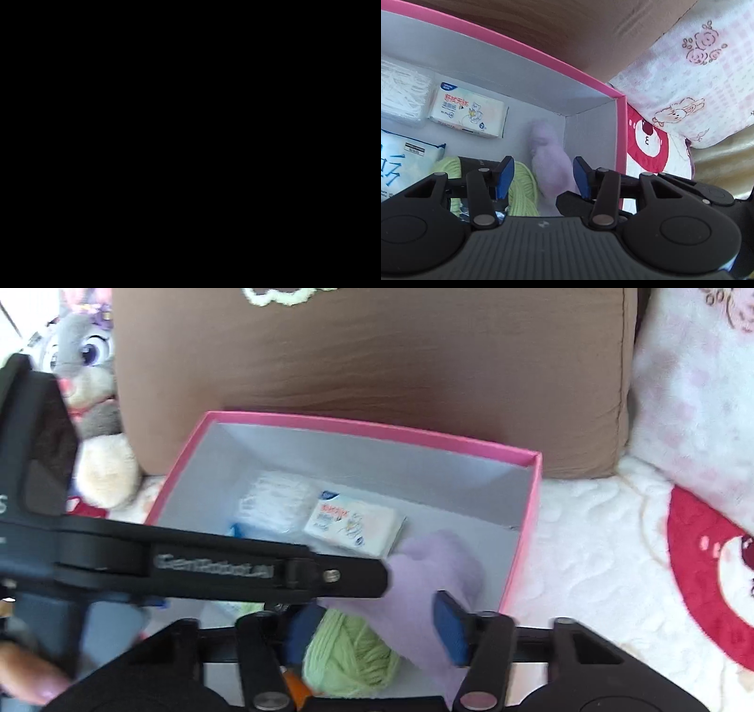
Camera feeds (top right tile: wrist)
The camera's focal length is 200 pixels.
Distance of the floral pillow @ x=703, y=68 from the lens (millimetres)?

260 millimetres.

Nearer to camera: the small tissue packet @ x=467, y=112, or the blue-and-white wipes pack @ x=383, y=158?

The blue-and-white wipes pack.

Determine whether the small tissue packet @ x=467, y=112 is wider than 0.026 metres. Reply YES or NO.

YES.

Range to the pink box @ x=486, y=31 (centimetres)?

14 centimetres.

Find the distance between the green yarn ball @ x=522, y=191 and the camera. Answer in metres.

0.17 metres.

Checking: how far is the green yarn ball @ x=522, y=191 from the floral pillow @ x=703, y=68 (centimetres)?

34 centimetres.

